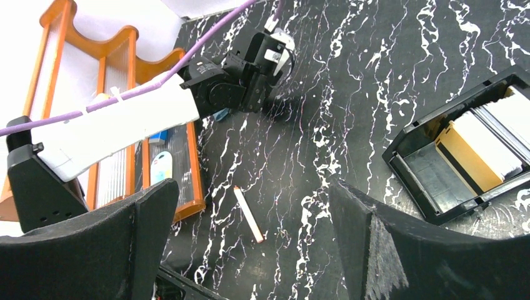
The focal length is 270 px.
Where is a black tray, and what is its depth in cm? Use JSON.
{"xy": [444, 199], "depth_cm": 37.1}
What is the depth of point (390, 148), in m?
0.383
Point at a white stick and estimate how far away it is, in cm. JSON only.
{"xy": [247, 212], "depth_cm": 52.4}
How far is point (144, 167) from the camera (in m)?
0.709
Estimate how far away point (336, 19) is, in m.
0.570
